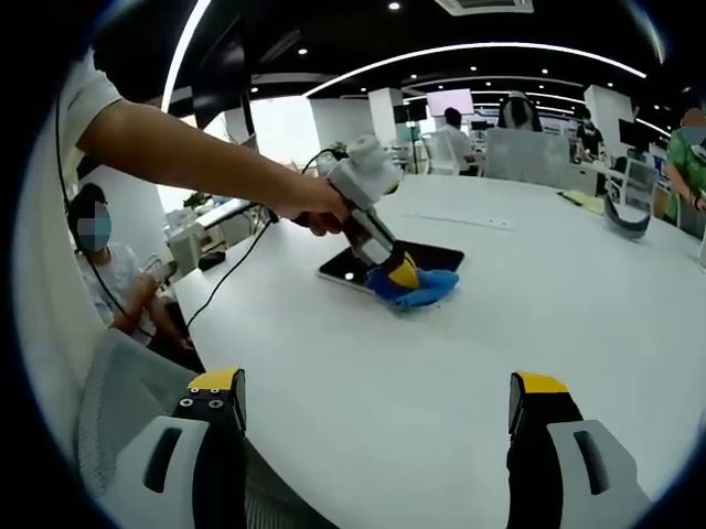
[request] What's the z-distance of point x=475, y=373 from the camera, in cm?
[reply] Somewhere near 19.3 cm.
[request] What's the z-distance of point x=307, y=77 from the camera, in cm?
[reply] Somewhere near 350.1 cm.
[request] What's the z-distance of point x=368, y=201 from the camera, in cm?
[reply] Somewhere near 25.4 cm.
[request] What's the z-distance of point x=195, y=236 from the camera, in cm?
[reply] Somewhere near 172.8 cm.
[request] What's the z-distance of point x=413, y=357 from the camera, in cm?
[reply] Somewhere near 23.0 cm.
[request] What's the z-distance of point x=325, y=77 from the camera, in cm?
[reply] Somewhere near 369.9 cm.
